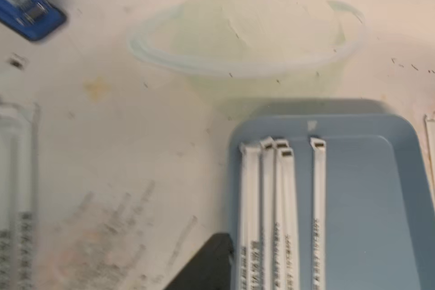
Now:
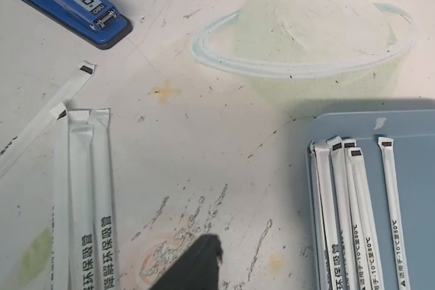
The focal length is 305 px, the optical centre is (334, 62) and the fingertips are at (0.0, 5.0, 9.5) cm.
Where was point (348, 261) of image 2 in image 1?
[266, 257]
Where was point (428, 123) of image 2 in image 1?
[362, 126]
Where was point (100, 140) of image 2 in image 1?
[25, 136]
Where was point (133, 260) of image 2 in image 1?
[52, 253]
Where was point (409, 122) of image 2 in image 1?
[343, 125]
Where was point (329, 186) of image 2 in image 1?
[256, 186]
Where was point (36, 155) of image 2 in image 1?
out of view
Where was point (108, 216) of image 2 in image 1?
[28, 212]
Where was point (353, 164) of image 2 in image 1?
[282, 164]
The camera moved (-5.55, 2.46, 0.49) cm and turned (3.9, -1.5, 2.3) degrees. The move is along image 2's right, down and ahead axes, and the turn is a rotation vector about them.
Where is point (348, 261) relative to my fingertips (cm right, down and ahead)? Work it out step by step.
Match in image 1: (266, 257)
Lens distortion: small
With the camera's turn undone = (266, 257) rotated by (-3.9, 1.5, -2.3) degrees = (280, 289)
Shift in x = 280 − 348 = -68 px
Pixels from centre = 280 − 334 = -54 px
Depth = (focal length × move right − pixels from centre × move ahead) ÷ shift = (305 × (-5.55) − (-54) × 0.49) ÷ (-68) = (-1692.75 − (-26.46)) ÷ (-68) = -1666.29 ÷ (-68) = 24.5 cm
Right of the camera ≈ 1.2 cm
Down from the camera ≈ 14.9 cm
Offset = (right, down, depth) − fingertips = (1.2, 14.9, 24.5) − (0.0, 5.0, 9.5) = (1.2, 9.9, 15.0) cm
Between the fingers? no
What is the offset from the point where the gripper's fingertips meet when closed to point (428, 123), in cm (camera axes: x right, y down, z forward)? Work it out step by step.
Match in image 1: (362, 126)
Lens distortion: small
With the camera's turn undone = (362, 126) rotated by (-3.9, 1.5, -2.3) degrees = (374, 147)
Shift in x = 374 − 428 = -54 px
Pixels from centre = 374 − 334 = 40 px
Depth = (focal length × move right − pixels from centre × move ahead) ÷ shift = (305 × (-5.55) − 40 × 0.49) ÷ (-54) = (-1692.75 − 19.6) ÷ (-54) = -1712.35 ÷ (-54) = 31.7 cm
Right of the camera ≈ 9.8 cm
Down from the camera ≈ 5.9 cm
Offset = (right, down, depth) − fingertips = (9.8, 5.9, 31.7) − (0.0, 5.0, 9.5) = (9.8, 0.9, 22.2) cm
Between the fingers? no
